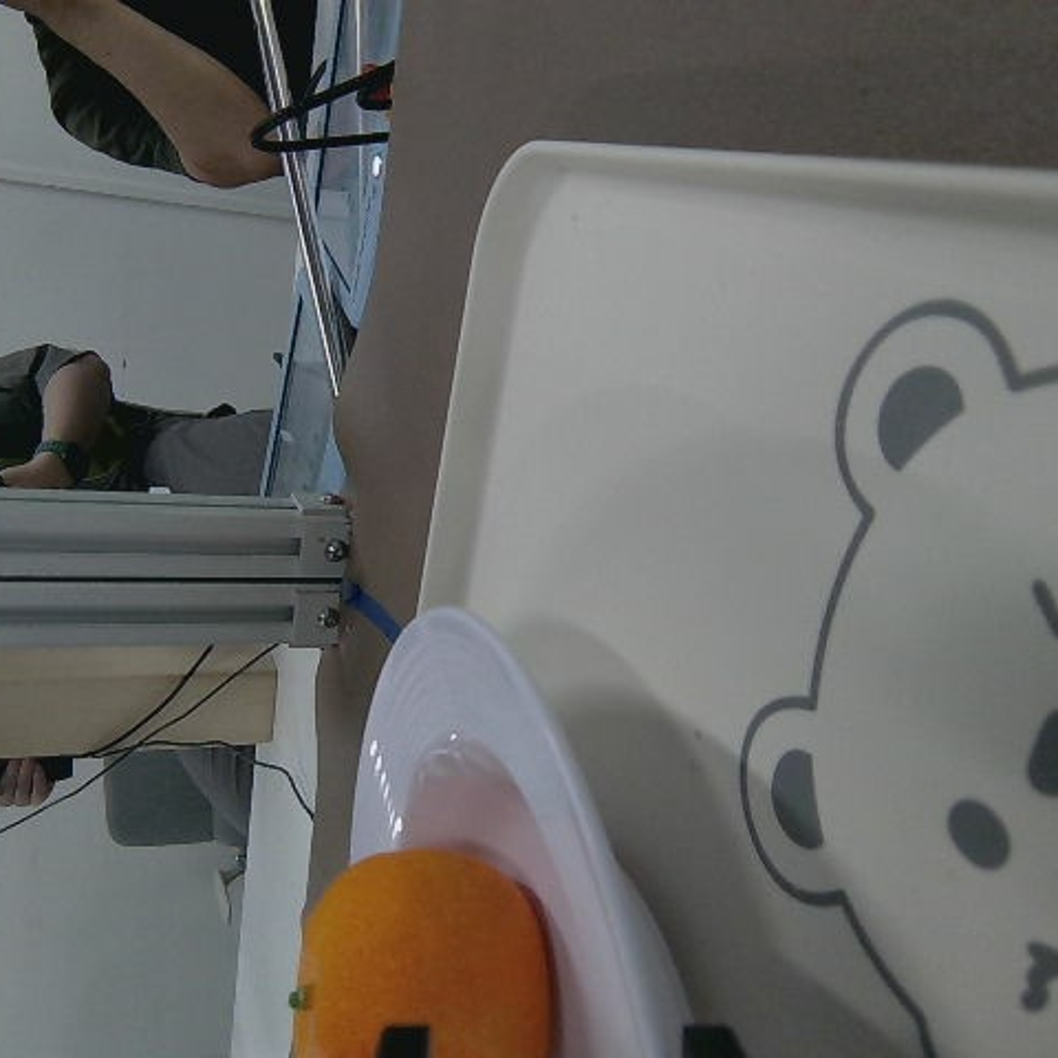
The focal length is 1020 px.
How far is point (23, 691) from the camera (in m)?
1.037
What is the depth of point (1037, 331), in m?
0.137
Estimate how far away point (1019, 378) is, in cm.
14.0
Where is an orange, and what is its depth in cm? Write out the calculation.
Pixel: (424, 937)
Edges: (303, 953), (547, 953)
Size in pixels = 547 − 303 = 244 px
Real size ≈ 4.9 cm
Distance = focal length × real size / size in pixels = 1020 × 4.9 / 244 = 20.5 cm
